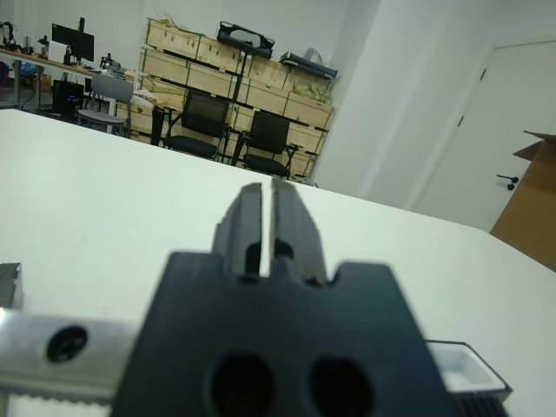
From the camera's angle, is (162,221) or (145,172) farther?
(145,172)

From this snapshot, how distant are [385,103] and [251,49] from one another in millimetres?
1554

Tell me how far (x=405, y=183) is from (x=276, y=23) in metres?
2.336

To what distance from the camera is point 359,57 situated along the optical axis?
2497 mm

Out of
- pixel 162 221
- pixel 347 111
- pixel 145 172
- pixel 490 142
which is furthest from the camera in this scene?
pixel 347 111

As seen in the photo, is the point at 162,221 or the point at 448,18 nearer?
the point at 162,221

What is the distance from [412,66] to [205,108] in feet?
6.806

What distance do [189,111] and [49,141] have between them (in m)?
2.471

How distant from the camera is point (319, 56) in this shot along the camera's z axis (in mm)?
3016

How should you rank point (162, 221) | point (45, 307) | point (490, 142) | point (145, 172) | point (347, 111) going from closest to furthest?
point (45, 307)
point (162, 221)
point (145, 172)
point (490, 142)
point (347, 111)

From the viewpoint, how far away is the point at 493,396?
0.175 metres

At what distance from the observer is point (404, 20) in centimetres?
228.9

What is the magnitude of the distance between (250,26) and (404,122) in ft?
6.732

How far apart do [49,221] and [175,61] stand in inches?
129.38

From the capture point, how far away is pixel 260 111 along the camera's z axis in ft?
9.208

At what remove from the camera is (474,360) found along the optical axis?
20.9 cm

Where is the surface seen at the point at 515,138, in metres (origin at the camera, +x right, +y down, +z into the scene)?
(1.875, -0.527, 1.855)

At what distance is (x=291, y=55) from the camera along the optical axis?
2778mm

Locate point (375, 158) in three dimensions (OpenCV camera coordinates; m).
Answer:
(1.202, -0.544, 2.727)

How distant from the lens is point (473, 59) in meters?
2.279

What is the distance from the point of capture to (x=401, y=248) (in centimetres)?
46.5

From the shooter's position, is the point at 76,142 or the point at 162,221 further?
the point at 76,142

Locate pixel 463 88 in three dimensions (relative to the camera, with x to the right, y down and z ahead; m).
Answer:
(1.853, -1.122, 2.337)
